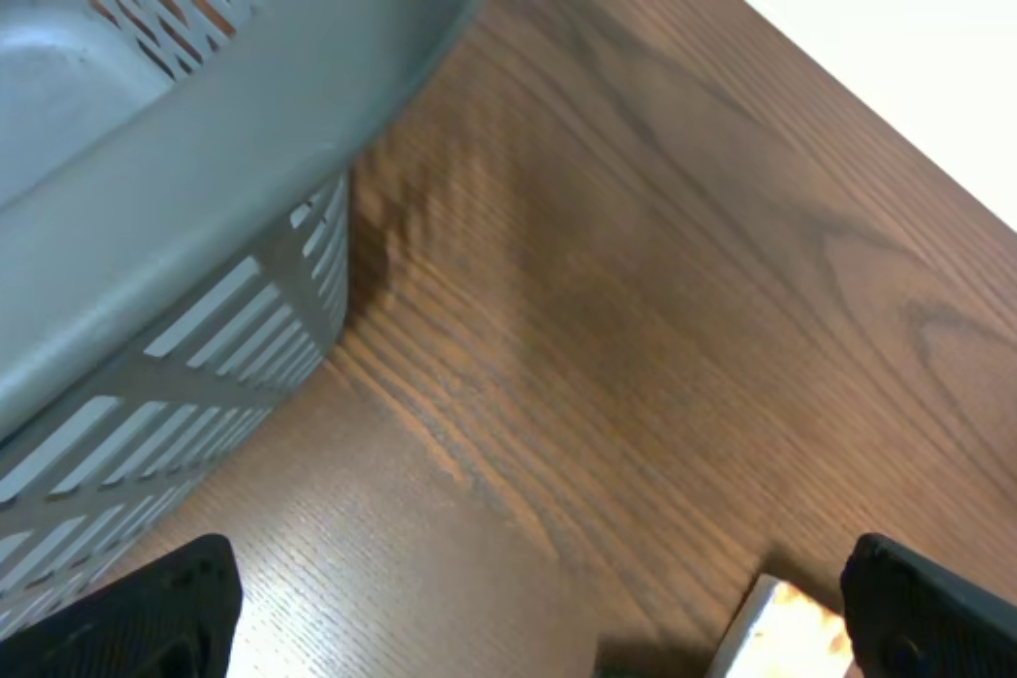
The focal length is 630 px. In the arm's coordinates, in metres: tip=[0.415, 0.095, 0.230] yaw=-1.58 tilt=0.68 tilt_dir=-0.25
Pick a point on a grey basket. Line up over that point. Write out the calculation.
Grey basket: pixel (128, 277)
Where the gripper would land: (444, 505)
Gap right in the picture ≈ -0.054 m
Gap up in the picture ≈ 0.039 m
Picture right, in the arm's axes = (cos(yaw), sin(yaw)) = (cos(-1.58), sin(-1.58)) = (-0.009, -1.000)
Picture up, in the arm's axes = (-sin(yaw), cos(yaw)) = (1.000, -0.009)
Move = gap right × picture right + gap up × picture up = -0.054 × (-0.009, -1.000) + 0.039 × (1.000, -0.009) = (0.039, 0.054) m
Target = tip + move = (0.415, 0.095) + (0.039, 0.054) = (0.454, 0.149) m
Length of the move = √(0.039² + 0.054²) = 0.067 m
Lined up before the move (within 0.02 m)? 0.067 ≥ 0.02, so no
